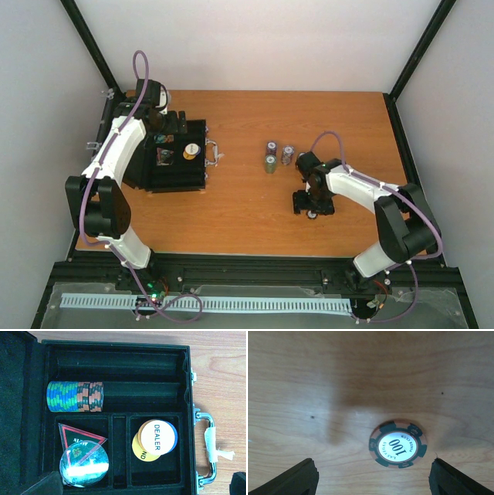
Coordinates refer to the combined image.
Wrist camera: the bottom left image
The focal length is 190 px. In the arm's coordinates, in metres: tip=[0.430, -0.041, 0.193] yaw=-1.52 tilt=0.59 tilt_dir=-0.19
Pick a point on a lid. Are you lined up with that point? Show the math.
Lid: at (14, 397)
Going straight down, the gripper lands at: (127, 457)
Error right in the picture ≈ -0.135 m
Error up in the picture ≈ 0.073 m
Picture right, in the arm's axes = (cos(yaw), sin(yaw)) = (cos(-1.52), sin(-1.52)) = (0.051, -0.999)
Picture up, in the arm's axes = (-sin(yaw), cos(yaw)) = (0.999, 0.051)
Move = error right · picture right + error up · picture up = -0.135 · (0.051, -0.999) + 0.073 · (0.999, 0.051) = (0.066, 0.139) m
Target = tip + move = (0.430, -0.041) + (0.066, 0.139) = (0.496, 0.098) m
Length of the move = √(0.066² + 0.139²) = 0.154 m
Lined up (within 0.02 m)? 0.154 ≥ 0.02, so no
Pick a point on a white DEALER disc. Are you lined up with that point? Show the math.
White DEALER disc: at (157, 435)
Going straight down, the gripper lands at: (127, 457)
Error right in the picture ≈ 0.040 m
Error up in the picture ≈ 0.029 m
Picture right, in the arm's axes = (cos(yaw), sin(yaw)) = (cos(-1.52), sin(-1.52)) = (0.051, -0.999)
Picture up, in the arm's axes = (-sin(yaw), cos(yaw)) = (0.999, 0.051)
Move = error right · picture right + error up · picture up = 0.040 · (0.051, -0.999) + 0.029 · (0.999, 0.051) = (0.031, -0.038) m
Target = tip + move = (0.430, -0.041) + (0.031, -0.038) = (0.461, -0.079) m
Length of the move = √(0.031² + (-0.038)²) = 0.049 m
Lined up (within 0.02 m)? 0.049 ≥ 0.02, so no
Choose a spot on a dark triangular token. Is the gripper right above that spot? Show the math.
Dark triangular token: at (80, 435)
Going straight down, the gripper lands at: (127, 457)
Error right in the picture ≈ -0.065 m
Error up in the picture ≈ 0.028 m
Picture right, in the arm's axes = (cos(yaw), sin(yaw)) = (cos(-1.52), sin(-1.52)) = (0.051, -0.999)
Picture up, in the arm's axes = (-sin(yaw), cos(yaw)) = (0.999, 0.051)
Move = error right · picture right + error up · picture up = -0.065 · (0.051, -0.999) + 0.028 · (0.999, 0.051) = (0.025, 0.066) m
Target = tip + move = (0.430, -0.041) + (0.025, 0.066) = (0.455, 0.025) m
Length of the move = √(0.025² + 0.066²) = 0.071 m
Lined up (within 0.02 m)? 0.071 ≥ 0.02, so no
